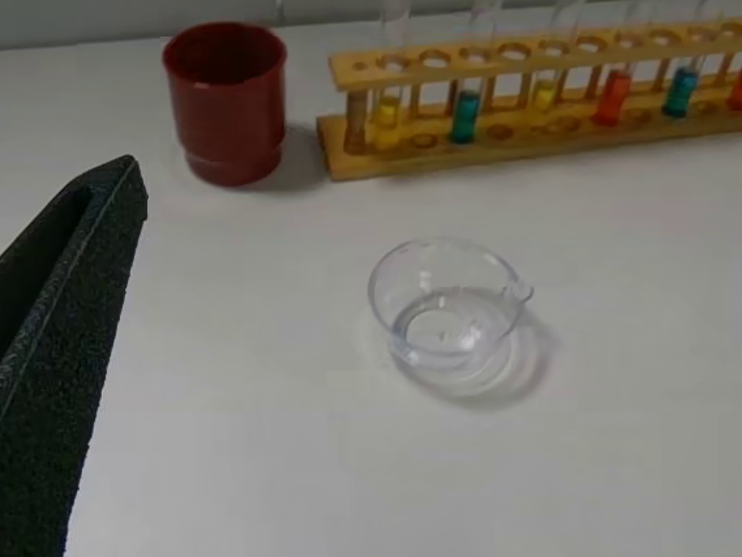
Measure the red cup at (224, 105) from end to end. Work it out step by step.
Actual span ~ 11.4 cm
Endpoints: (224, 22), (224, 185)
Span in the image = 185 - 22 = 163 px
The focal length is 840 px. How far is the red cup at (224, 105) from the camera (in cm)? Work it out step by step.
Distance = focal length * actual span / span in the image = 840 * 11.4 / 163 = 58.7 cm
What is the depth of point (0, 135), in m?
0.608
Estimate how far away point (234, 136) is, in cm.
55.1
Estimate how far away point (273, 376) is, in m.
0.471
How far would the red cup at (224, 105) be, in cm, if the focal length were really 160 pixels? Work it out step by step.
Distance = focal length * actual span / span in the image = 160 * 11.4 / 163 = 11.2 cm
